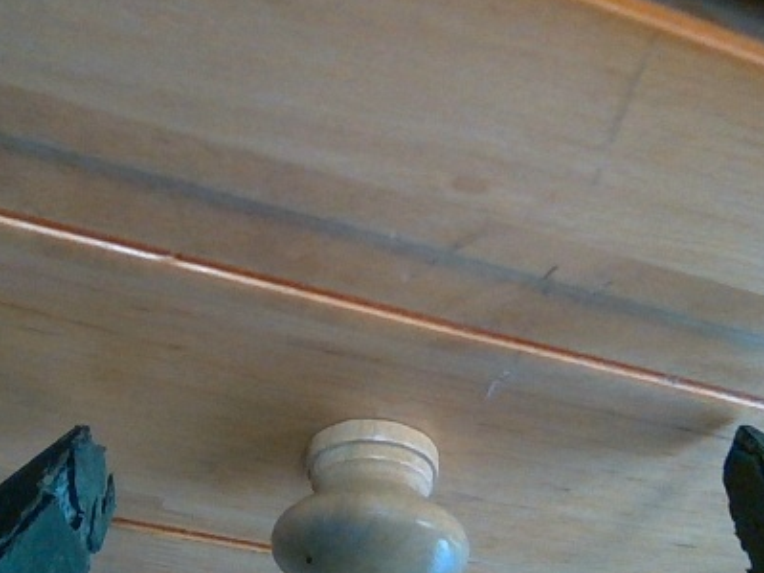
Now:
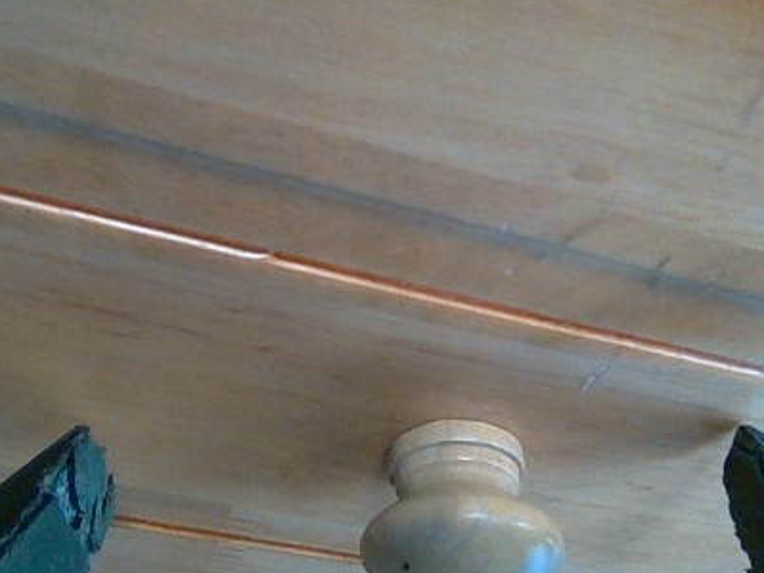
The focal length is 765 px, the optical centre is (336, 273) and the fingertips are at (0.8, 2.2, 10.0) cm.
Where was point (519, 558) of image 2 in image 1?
[419, 555]
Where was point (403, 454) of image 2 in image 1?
[318, 452]
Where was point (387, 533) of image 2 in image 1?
[292, 528]
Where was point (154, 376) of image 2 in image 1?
[73, 371]
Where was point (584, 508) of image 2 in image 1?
[506, 508]
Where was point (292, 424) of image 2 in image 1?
[211, 421]
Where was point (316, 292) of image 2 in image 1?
[219, 292]
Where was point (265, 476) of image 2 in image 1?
[190, 470]
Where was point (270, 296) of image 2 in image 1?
[175, 296]
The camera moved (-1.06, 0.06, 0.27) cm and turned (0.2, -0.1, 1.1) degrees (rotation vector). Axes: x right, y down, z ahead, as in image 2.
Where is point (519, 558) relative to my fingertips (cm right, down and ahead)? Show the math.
Same point in image 1: (419, 555)
Lens distortion: small
With the camera's turn undone = (419, 555) rotated by (-0.2, 0.1, -1.1) degrees = (426, 556)
Disparity in x = 426 − 519 = -93 px
Pixels from centre = 426 − 336 = 90 px
Depth = (focal length × move right − pixels from centre × move ahead) ÷ disparity = (765 × (-1.06) − 90 × 0.27) ÷ (-93) = (-810.9 − 24.3) ÷ (-93) = -835.2 ÷ (-93) = 9.0 cm
Right of the camera = (x − centre x) × depth ÷ focal length = (519 − 336) × 9.0 ÷ 765 = 2.2 cm
Down from the camera = (y − centre y) × depth ÷ focal length = (558 − 273) × 9.0 ÷ 765 = 3.4 cm
From the fingertips = (right, down, depth) − fingertips = (2.2, 3.4, 9.0) − (0.8, 2.2, 10.0) = (1.4, 1.2, -1.0) cm
Between the fingers? yes
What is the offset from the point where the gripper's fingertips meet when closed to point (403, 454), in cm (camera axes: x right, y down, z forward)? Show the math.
Same point in image 1: (318, 452)
Lens distortion: small
With the camera's turn undone = (318, 452) rotated by (-0.2, 0.1, -1.1) degrees = (323, 455)
Disparity in x = 323 − 403 = -80 px
Pixels from centre = 323 − 336 = -13 px
Depth = (focal length × move right − pixels from centre × move ahead) ÷ disparity = (765 × (-1.06) − (-13) × 0.27) ÷ (-80) = (-810.9 − (-3.51)) ÷ (-80) = -807.39 ÷ (-80) = 10.1 cm
Right of the camera = (x − centre x) × depth ÷ focal length = (403 − 336) × 10.1 ÷ 765 = 0.9 cm
Down from the camera = (y − centre y) × depth ÷ focal length = (454 − 273) × 10.1 ÷ 765 = 2.4 cm
From the fingertips = (right, down, depth) − fingertips = (0.9, 2.4, 10.1) − (0.8, 2.2, 10.0) = (0.1, 0.2, 0.1) cm
Between the fingers? yes
